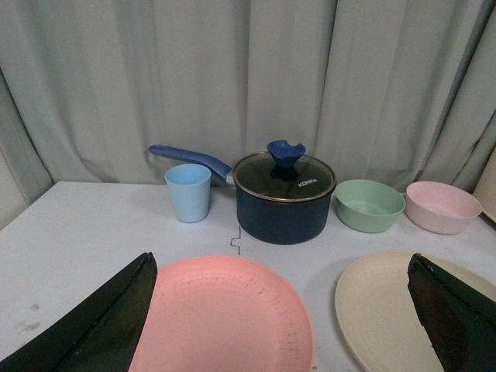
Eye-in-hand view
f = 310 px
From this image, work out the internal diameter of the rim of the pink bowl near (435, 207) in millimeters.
118

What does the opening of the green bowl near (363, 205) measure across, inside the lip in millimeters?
114

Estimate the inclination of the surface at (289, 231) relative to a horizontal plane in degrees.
85

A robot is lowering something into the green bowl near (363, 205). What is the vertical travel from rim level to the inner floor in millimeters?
41

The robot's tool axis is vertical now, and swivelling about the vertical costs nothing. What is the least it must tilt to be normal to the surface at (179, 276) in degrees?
43

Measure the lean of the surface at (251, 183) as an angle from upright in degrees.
85

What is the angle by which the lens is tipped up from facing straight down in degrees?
60

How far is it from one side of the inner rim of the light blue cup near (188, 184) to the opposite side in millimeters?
67

